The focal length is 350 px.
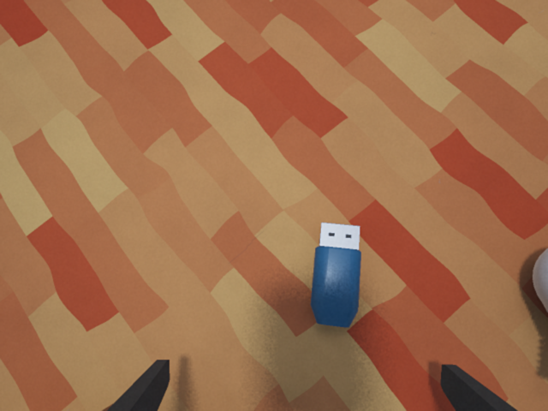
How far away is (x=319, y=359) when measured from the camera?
124mm

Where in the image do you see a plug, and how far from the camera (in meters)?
(336, 275), 0.121 meters

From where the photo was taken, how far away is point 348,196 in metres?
0.138

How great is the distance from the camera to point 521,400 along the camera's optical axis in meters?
0.117

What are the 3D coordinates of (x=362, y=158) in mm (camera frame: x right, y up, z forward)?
(36, 19, 141)

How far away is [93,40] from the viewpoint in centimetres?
16.2

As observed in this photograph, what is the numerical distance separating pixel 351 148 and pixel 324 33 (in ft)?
0.185

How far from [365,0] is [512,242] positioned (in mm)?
121

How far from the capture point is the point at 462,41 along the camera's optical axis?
0.151 metres

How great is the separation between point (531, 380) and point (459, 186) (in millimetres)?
71

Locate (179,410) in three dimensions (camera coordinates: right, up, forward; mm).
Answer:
(-34, -73, 123)

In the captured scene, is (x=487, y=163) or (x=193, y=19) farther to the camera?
(x=193, y=19)

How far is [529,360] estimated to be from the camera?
120 mm

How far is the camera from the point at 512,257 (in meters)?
0.128

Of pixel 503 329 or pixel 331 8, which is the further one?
pixel 331 8

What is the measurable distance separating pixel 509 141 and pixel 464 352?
8.4 cm

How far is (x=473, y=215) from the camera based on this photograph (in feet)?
0.436
